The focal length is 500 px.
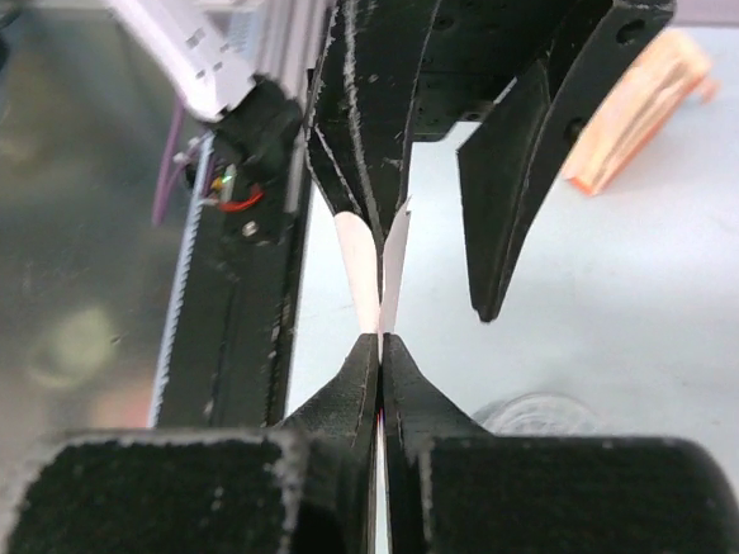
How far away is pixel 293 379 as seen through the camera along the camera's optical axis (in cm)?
55.0

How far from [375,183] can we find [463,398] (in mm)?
417

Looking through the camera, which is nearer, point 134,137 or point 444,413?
point 444,413

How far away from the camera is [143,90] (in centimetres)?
69.1

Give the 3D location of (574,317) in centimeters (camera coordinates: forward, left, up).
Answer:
(54.7, -23.1, -4.6)

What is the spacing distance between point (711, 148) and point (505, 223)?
0.59 m

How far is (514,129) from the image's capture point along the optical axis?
0.550ft

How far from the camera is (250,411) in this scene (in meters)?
0.54

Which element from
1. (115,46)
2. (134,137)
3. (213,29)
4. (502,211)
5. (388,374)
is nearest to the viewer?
(388,374)

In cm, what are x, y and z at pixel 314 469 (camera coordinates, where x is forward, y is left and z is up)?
(3.9, 0.4, -1.5)

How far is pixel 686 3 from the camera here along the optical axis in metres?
0.70

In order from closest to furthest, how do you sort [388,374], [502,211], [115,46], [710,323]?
[388,374], [502,211], [710,323], [115,46]

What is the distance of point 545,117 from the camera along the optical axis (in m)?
0.15

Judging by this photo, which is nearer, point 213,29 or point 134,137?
point 213,29

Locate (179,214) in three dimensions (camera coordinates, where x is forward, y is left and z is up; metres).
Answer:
(0.624, 0.236, 0.077)

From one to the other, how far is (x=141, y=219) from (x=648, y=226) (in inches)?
24.30

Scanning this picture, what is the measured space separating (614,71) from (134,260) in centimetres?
58.7

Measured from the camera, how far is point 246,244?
0.60m

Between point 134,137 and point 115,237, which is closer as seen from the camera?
point 115,237

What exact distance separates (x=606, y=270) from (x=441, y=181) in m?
0.22

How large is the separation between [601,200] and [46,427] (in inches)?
27.15

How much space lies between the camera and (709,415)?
503mm

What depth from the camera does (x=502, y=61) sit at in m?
0.17
